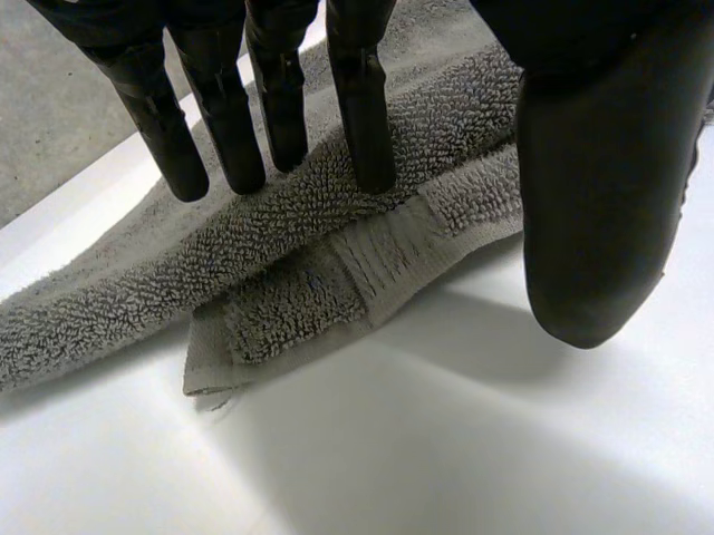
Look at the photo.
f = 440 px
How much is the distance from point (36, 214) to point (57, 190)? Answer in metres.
0.051
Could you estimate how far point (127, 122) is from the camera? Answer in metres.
0.548
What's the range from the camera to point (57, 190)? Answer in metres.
0.505
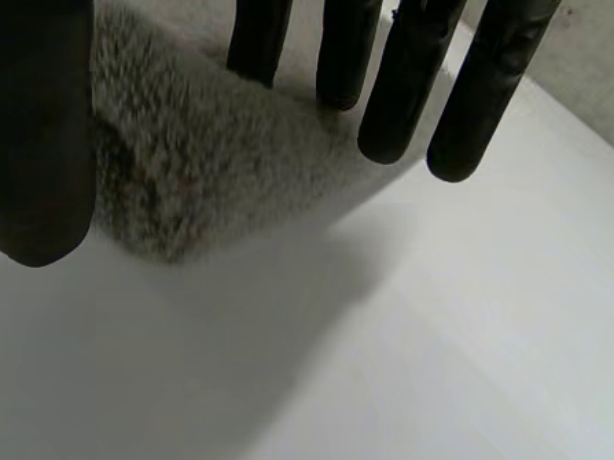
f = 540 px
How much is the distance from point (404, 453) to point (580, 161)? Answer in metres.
0.412
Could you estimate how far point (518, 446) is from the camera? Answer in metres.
0.177
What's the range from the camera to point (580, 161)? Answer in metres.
0.485
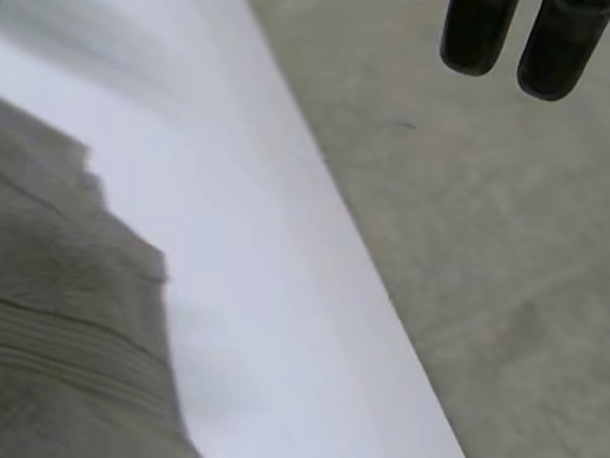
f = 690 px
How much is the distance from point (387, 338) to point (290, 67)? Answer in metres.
0.359
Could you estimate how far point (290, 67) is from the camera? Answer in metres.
0.818
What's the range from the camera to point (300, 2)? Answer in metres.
0.827
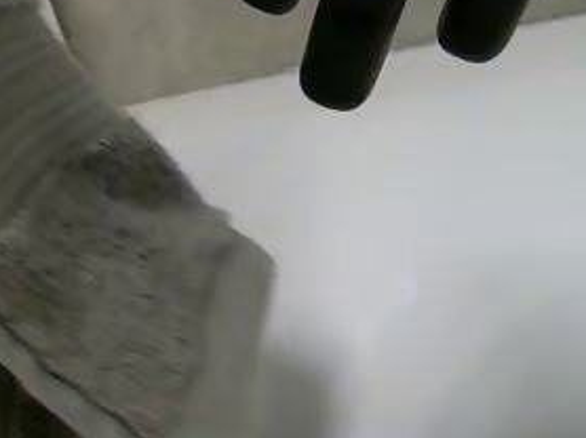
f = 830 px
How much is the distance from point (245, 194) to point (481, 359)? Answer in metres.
0.240
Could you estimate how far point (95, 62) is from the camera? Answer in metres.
0.908
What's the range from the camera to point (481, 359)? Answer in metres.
0.280
